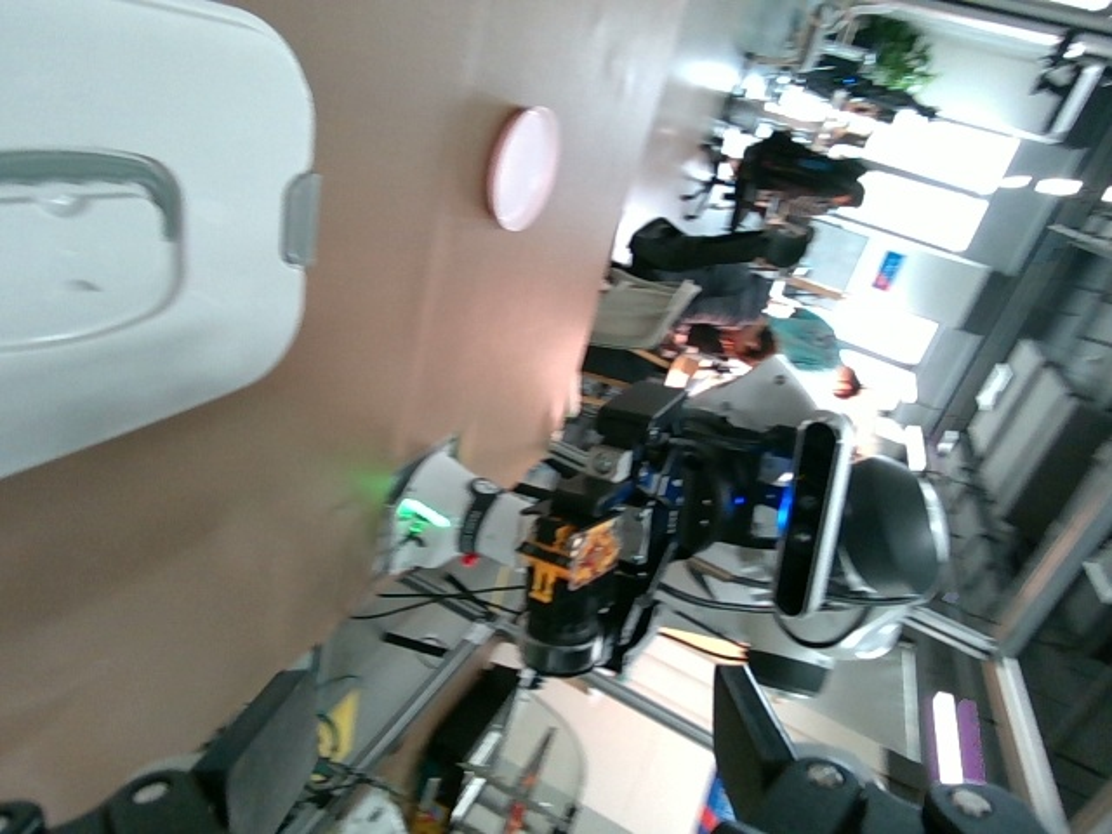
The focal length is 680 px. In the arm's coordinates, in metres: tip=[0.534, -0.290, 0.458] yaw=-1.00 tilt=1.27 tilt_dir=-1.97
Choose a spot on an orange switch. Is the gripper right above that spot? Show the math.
Orange switch: pixel (570, 560)
Going straight down, the gripper lands: left of the image
Gap right in the image ≈ 0.054 m
Gap up in the image ≈ -0.060 m
Image right, in the arm's axes = (cos(yaw), sin(yaw)) = (cos(-1.00), sin(-1.00)) = (0.540, -0.841)
Image up, in the arm's axes = (-sin(yaw), cos(yaw)) = (0.841, 0.540)
Move = gap right * image right + gap up * image up = 0.054 * (0.540, -0.841) + (-0.060) * (0.841, 0.540) = (-0.021, -0.078) m
Target = tip + move = (0.534, -0.290) + (-0.021, -0.078) = (0.513, -0.368) m
Length of the move = sqrt((-0.021)^2 + (-0.078)^2) = 0.081 m
Lined up (within 0.02 m)? 0.081 >= 0.02, so no
